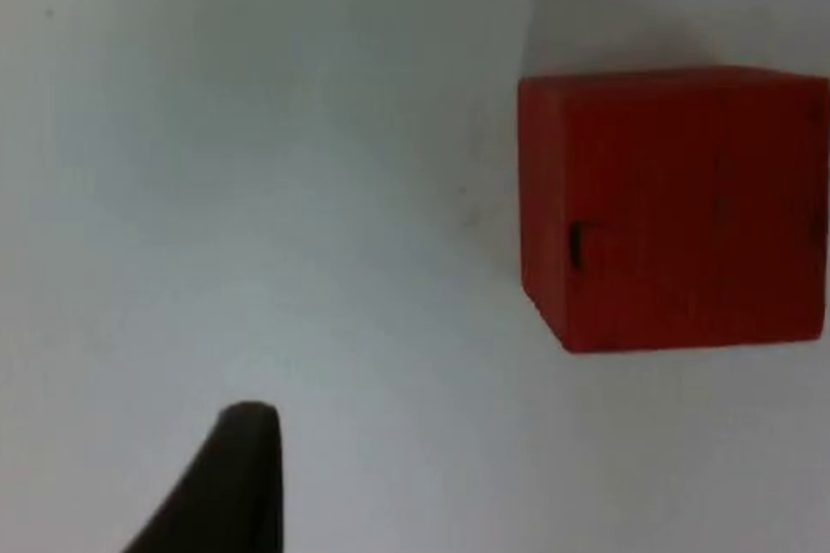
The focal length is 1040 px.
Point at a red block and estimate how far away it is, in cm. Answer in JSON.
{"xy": [673, 185], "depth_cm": 19.1}
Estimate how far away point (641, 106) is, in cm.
19.0
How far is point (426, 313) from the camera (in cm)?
24.8
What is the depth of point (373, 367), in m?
0.250
